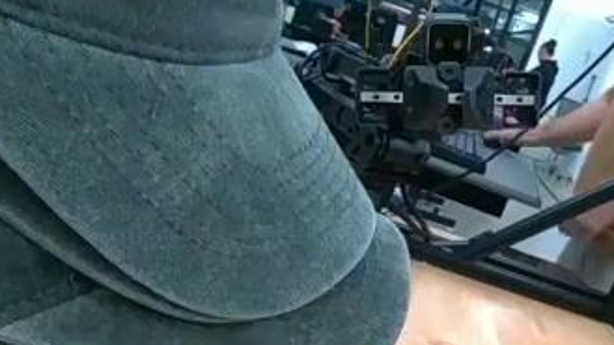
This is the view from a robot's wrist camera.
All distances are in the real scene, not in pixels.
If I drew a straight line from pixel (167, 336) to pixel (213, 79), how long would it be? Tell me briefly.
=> The distance of pixel (167, 336) from pixel (213, 79) is about 74 mm.
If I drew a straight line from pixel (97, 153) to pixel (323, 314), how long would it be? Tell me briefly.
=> The distance of pixel (97, 153) from pixel (323, 314) is about 93 mm.
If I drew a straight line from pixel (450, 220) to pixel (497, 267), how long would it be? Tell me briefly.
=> The distance of pixel (450, 220) from pixel (497, 267) is about 212 mm.
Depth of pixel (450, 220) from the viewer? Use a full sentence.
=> In this image, the depth of pixel (450, 220) is roughly 985 mm.
